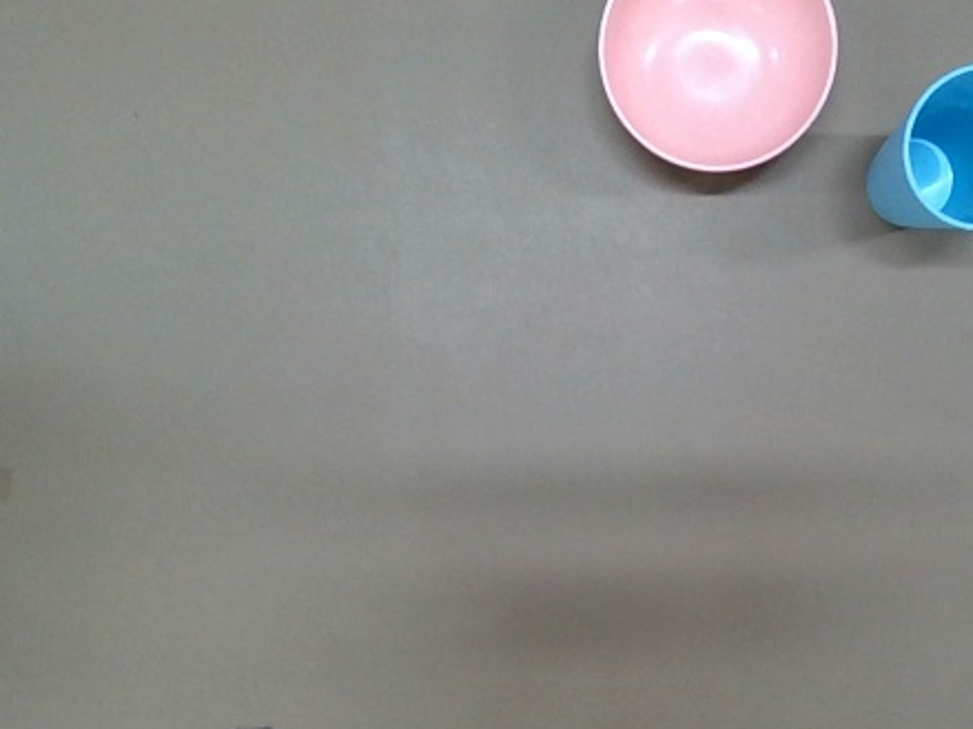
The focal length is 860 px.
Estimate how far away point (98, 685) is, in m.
0.585
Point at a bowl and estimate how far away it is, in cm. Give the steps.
Location: (717, 40)
Endpoints: (599, 47), (836, 47)
Size in the image = 836 − 599 = 237 px
True size ≈ 13.6 cm
Depth = focal length × true size / size in the image = 860 × 13.6 / 237 = 49.4 cm
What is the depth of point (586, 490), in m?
0.568
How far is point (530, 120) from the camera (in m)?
0.539
